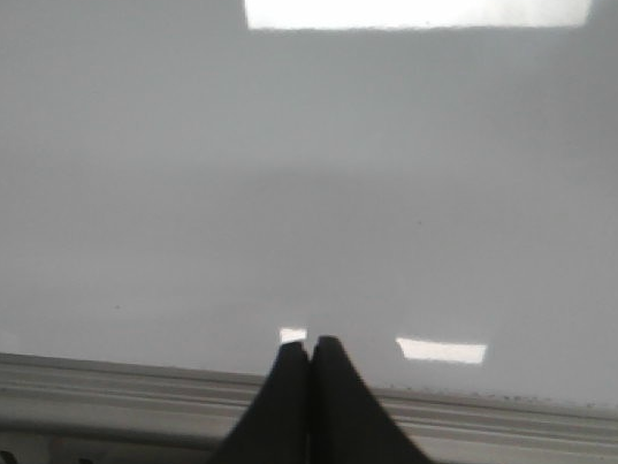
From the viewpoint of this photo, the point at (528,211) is 19 cm away.
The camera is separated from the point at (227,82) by 19 cm.
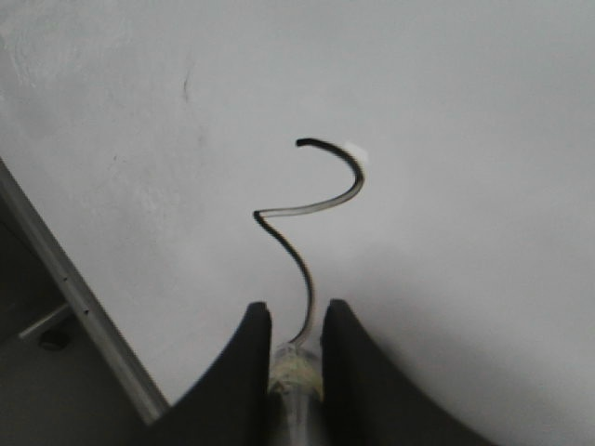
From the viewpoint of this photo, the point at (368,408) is 7 cm away.
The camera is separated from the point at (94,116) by 26 cm.
